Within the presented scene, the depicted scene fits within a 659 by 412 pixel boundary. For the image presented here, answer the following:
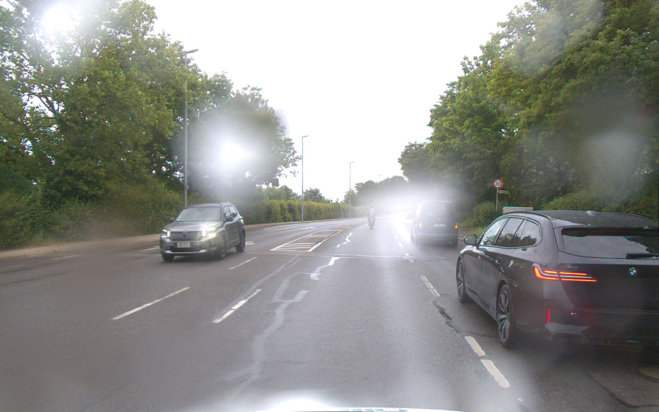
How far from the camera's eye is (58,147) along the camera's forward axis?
24391 millimetres

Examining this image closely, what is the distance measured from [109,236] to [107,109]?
6346 mm

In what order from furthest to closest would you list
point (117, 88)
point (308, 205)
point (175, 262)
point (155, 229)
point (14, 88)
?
point (308, 205) > point (155, 229) > point (14, 88) > point (117, 88) > point (175, 262)

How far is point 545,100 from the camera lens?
17622mm

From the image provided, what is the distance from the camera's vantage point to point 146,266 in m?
14.8

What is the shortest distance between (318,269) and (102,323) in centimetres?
724

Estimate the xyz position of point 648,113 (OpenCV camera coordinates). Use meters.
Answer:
(7.96, -2.16, 14.05)

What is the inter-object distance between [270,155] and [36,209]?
29.2 m

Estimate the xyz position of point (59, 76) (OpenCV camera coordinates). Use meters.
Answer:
(-12.66, -5.55, 25.49)

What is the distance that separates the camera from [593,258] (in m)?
4.98

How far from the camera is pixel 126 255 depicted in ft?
60.3

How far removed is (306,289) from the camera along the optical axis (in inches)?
410

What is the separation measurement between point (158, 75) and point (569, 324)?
26741 mm

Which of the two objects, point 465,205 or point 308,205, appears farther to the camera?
point 308,205

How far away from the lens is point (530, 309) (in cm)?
514

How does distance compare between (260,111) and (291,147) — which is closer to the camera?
(260,111)

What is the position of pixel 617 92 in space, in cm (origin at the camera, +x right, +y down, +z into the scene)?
(868, -322, 1699)

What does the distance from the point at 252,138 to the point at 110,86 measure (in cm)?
2304

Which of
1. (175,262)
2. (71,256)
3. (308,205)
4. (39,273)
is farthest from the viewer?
(308,205)

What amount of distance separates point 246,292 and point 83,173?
707 inches

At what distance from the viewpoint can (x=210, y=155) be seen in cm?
4130

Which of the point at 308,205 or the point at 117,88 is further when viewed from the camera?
the point at 308,205

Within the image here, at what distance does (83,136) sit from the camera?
1008 inches
